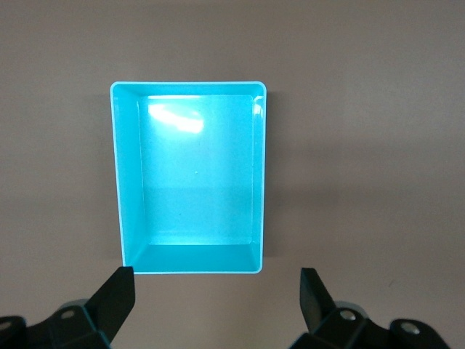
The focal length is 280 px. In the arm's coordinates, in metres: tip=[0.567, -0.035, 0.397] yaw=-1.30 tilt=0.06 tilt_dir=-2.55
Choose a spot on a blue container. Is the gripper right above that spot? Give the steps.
Blue container: at (189, 138)
Going straight down, the gripper lands at: (226, 179)
Gap right in the picture ≈ -0.068 m
Gap up in the picture ≈ 0.084 m
Picture right, in the arm's axes = (cos(yaw), sin(yaw)) = (cos(-1.30), sin(-1.30)) = (0.267, -0.964)
Picture up, in the arm's axes = (-sin(yaw), cos(yaw)) = (0.964, 0.267)
Move = gap right × picture right + gap up × picture up = -0.068 × (0.267, -0.964) + 0.084 × (0.964, 0.267) = (0.063, 0.088) m
New position = tip + move = (0.567, -0.035) + (0.063, 0.088) = (0.630, 0.053) m
Distance to move = √(0.063² + 0.088²) = 0.108 m
Lined up (within 0.02 m)? 0.108 ≥ 0.02, so no
